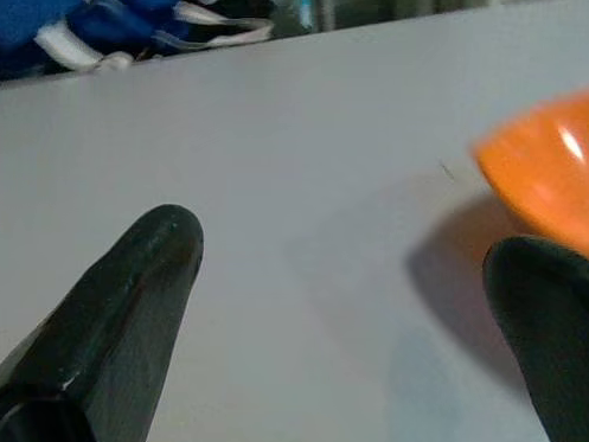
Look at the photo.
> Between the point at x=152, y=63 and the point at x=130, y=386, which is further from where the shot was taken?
point at x=152, y=63
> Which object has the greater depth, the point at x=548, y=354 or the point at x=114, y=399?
point at x=548, y=354
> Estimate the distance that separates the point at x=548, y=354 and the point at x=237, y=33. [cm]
72.3
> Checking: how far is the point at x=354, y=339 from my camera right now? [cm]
21.3
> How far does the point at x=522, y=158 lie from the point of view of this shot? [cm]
24.2
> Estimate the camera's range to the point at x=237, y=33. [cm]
72.8
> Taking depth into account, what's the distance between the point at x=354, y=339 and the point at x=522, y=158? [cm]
12.6
